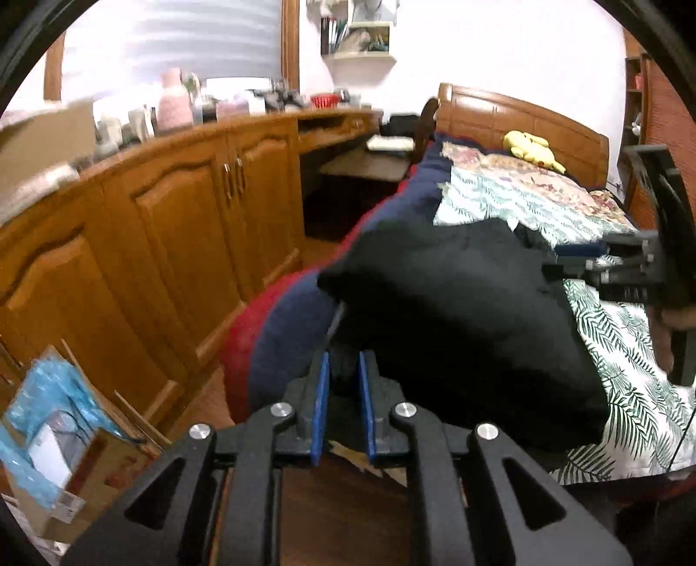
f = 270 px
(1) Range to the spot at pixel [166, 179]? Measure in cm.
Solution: 45.9 cm.
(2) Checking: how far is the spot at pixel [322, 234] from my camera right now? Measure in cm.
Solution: 146.4 cm.
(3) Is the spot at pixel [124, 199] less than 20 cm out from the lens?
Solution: No.
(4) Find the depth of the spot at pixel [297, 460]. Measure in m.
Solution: 0.062 m.
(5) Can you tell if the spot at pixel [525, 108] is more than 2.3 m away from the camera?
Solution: No.
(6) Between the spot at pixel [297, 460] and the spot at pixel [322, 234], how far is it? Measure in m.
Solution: 1.452 m.
